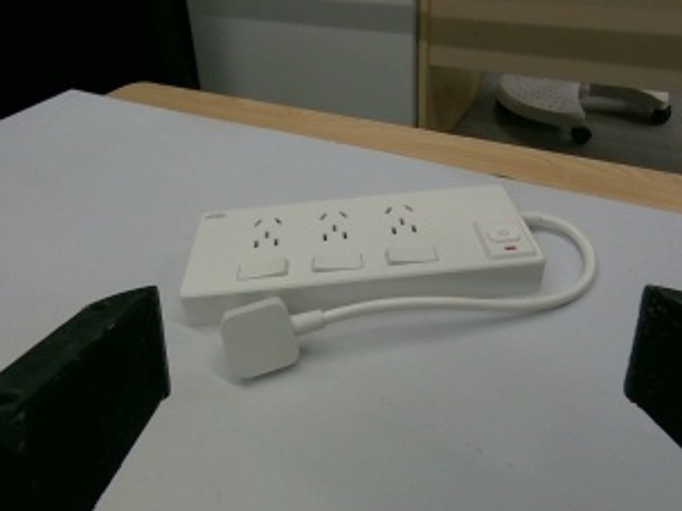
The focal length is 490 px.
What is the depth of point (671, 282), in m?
0.29
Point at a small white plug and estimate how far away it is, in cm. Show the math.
Pixel: (259, 338)
Edge pixels: (248, 304), (269, 373)
Apparent size = sqrt((269 - 248)**2 + (373 - 304)**2) = 72 px
Real size ~ 3.9 cm
Depth = focal length * real size / apparent size = 490 * 3.9 / 72 = 26.5 cm
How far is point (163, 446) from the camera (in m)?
0.23
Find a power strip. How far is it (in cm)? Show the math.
Pixel: (325, 253)
Edge pixels: (187, 269), (532, 237)
Apparent size = sqrt((532 - 187)**2 + (269 - 237)**2) = 346 px
Real size ~ 21.0 cm
Depth = focal length * real size / apparent size = 490 * 21.0 / 346 = 29.7 cm
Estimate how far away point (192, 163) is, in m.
0.45
